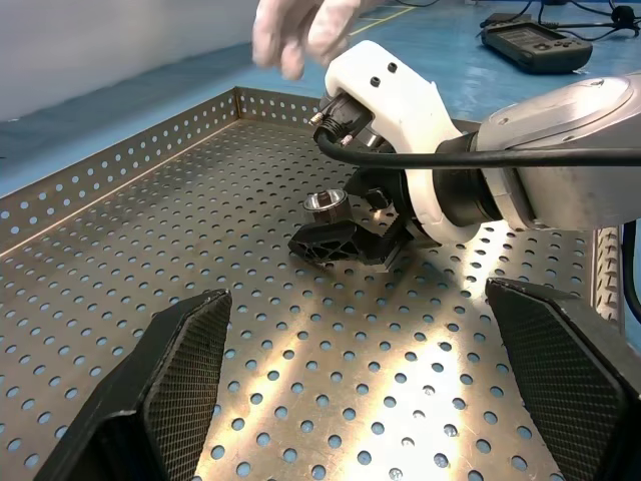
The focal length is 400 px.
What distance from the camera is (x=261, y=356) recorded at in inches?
8.42

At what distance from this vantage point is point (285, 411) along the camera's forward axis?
191 mm

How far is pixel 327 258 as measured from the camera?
0.841 ft

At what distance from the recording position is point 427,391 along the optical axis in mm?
198

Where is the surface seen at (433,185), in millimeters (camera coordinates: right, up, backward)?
(60, 31, -208)

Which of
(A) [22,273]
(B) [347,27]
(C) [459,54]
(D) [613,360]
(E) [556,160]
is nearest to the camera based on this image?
(D) [613,360]

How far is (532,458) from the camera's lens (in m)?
0.17

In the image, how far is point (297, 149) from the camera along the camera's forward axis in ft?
1.35

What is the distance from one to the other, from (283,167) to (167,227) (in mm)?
126

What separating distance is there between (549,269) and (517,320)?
0.20m

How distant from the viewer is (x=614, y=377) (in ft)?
0.20

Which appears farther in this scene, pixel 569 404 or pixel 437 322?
pixel 437 322

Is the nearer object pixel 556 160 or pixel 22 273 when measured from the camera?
pixel 556 160

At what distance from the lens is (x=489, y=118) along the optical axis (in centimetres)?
19.0

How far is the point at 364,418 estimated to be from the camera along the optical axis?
0.19m

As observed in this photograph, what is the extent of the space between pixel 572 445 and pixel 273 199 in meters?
0.29

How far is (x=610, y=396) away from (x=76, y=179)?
0.37 m

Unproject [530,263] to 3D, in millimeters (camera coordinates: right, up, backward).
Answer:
(142, -12, -265)

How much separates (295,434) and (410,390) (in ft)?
0.20

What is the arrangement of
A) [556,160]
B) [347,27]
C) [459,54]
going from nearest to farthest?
[556,160] → [347,27] → [459,54]

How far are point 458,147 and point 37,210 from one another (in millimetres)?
312

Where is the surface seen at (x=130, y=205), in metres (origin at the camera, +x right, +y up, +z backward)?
(-0.161, 0.033, -0.335)

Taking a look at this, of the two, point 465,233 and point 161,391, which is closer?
point 161,391
